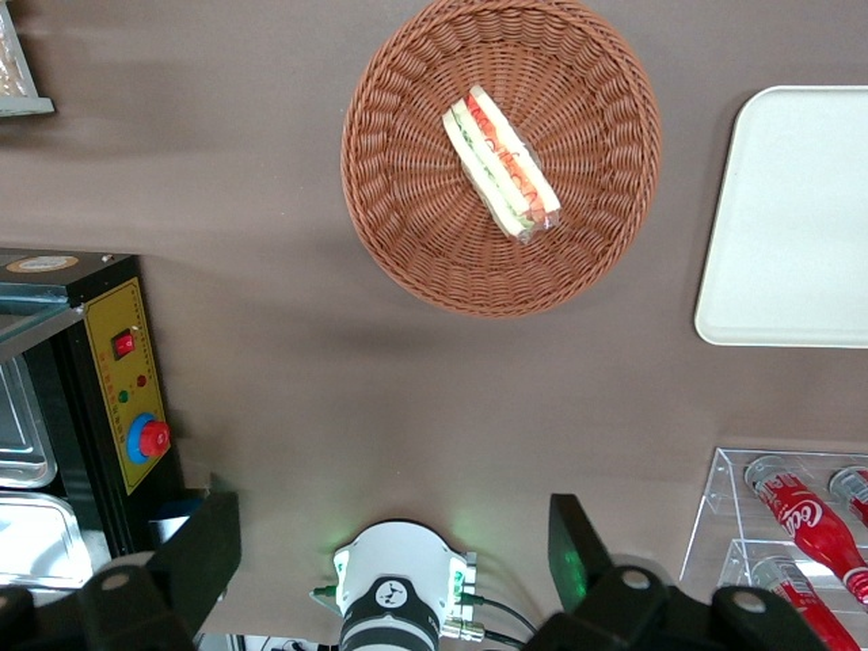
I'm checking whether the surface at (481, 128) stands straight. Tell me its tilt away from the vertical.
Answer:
44 degrees.
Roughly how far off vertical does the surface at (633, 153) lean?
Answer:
25 degrees.
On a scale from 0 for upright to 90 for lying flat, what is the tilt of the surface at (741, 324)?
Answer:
88 degrees.
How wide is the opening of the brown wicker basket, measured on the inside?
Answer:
28 centimetres.
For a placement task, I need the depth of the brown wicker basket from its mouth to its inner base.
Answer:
5 centimetres.
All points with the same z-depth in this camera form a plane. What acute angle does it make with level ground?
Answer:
23 degrees.
